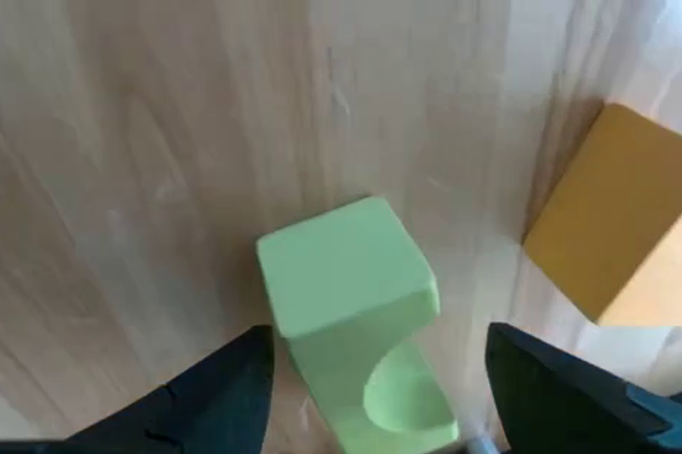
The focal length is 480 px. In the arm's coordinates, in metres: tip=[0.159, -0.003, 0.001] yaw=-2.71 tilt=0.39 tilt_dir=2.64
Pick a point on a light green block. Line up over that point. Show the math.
Light green block: pixel (350, 297)
Spot straight below the gripper: (371, 306)
Offset right in the picture ≈ -0.012 m
Offset up in the picture ≈ 0.026 m
Picture right, in the arm's axes = (cos(yaw), sin(yaw)) = (cos(-2.71), sin(-2.71)) = (-0.908, -0.418)
Picture up, in the arm's axes = (-sin(yaw), cos(yaw)) = (0.418, -0.908)
Move = offset right · picture right + offset up · picture up = -0.012 · (-0.908, -0.418) + 0.026 · (0.418, -0.908) = (0.022, -0.019) m
New position = tip + move = (0.159, -0.003) + (0.022, -0.019) = (0.181, -0.022) m
Length of the move = √(0.022² + (-0.019)²) = 0.029 m
Lined up before moving (within 0.02 m)? 0.029 ≥ 0.02, so no
